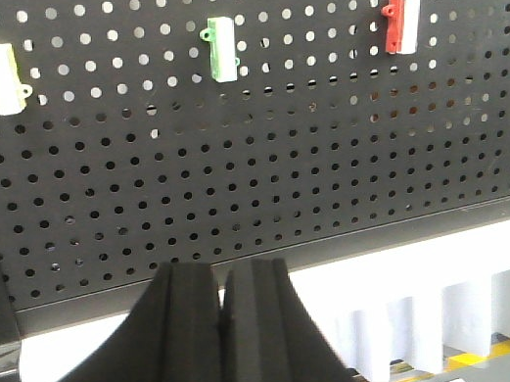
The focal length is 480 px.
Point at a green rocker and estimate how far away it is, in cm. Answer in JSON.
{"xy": [222, 47], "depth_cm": 28.8}
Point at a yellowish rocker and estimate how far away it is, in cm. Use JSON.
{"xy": [5, 76], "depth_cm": 26.6}
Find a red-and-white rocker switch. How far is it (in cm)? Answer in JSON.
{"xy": [401, 23], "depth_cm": 31.7}
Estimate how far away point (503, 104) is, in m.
0.38
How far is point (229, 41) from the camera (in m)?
0.29
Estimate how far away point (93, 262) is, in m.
0.33
